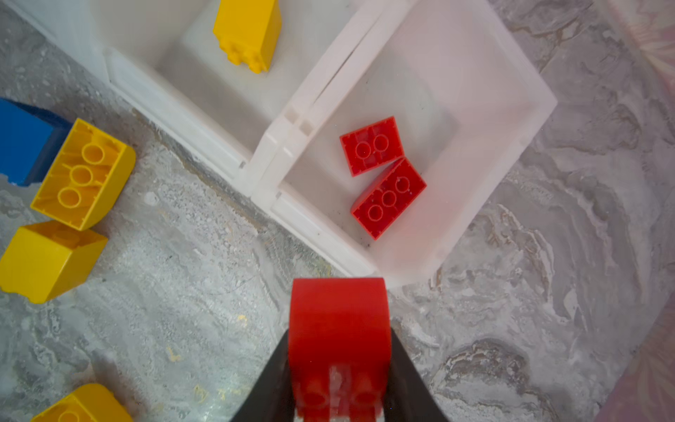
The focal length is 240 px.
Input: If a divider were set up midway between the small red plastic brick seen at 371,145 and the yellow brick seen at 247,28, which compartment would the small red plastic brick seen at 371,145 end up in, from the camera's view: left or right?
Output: right
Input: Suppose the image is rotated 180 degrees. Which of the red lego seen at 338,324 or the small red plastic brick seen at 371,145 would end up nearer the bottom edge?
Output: the small red plastic brick
